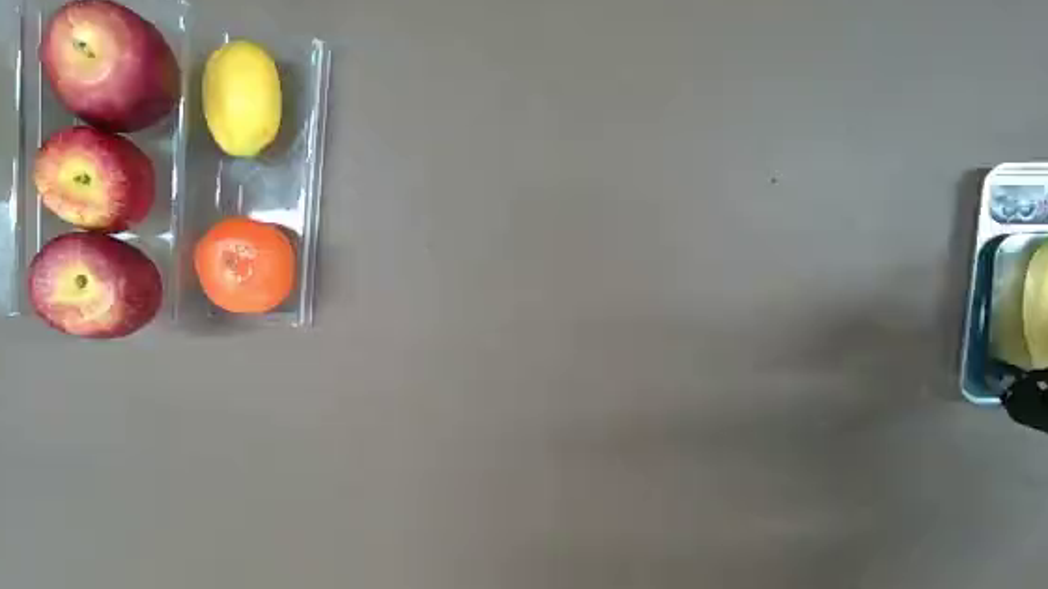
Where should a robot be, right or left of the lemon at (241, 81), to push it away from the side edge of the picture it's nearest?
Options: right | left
left

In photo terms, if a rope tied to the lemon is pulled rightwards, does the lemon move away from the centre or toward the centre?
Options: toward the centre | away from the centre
toward the centre

